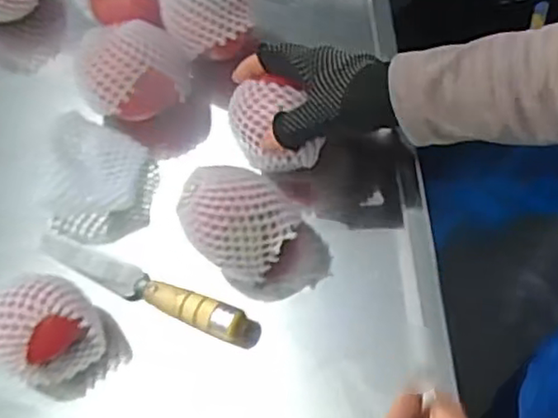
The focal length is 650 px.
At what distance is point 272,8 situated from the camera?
78.7 cm

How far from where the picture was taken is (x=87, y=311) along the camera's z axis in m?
0.518

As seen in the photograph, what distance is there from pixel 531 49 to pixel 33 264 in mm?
437

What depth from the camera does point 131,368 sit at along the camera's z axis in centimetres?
56.9

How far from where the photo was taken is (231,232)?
502 mm

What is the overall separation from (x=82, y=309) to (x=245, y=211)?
5.49 inches

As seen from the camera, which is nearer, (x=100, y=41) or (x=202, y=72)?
(x=100, y=41)

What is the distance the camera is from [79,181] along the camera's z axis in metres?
0.572

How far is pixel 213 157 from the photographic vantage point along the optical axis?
2.350 ft

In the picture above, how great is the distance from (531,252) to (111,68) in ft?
3.285

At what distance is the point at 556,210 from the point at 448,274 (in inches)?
10.92

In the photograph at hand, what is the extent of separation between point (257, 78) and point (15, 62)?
1.157 feet

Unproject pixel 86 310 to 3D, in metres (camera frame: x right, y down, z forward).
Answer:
(-0.138, 0.075, 0.518)

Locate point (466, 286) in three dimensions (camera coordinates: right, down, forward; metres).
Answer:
(0.400, 0.166, 1.348)

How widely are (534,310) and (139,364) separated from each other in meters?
1.005

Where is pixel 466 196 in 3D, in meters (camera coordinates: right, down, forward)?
(0.401, -0.027, 1.352)

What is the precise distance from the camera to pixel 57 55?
0.735m

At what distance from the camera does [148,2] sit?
2.062 ft

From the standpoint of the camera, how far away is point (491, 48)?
1.440 feet
